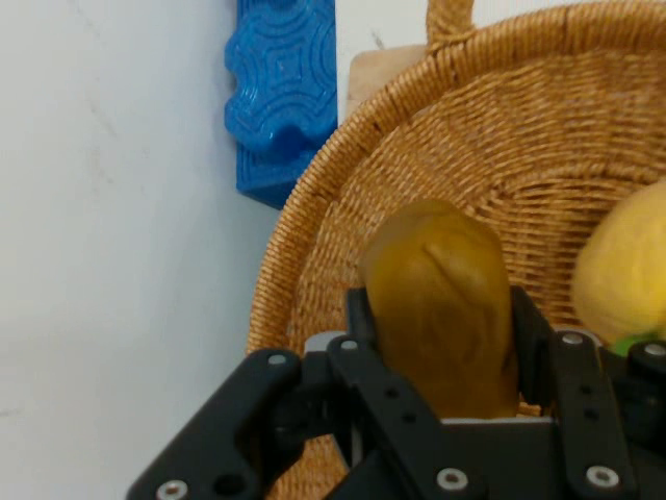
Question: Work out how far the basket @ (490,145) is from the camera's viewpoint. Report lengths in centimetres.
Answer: 31.3

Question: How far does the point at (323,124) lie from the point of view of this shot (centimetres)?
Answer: 46.6

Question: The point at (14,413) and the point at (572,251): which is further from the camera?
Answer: point at (14,413)

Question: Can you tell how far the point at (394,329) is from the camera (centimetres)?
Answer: 17.4

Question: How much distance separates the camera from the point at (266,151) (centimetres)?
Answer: 50.6

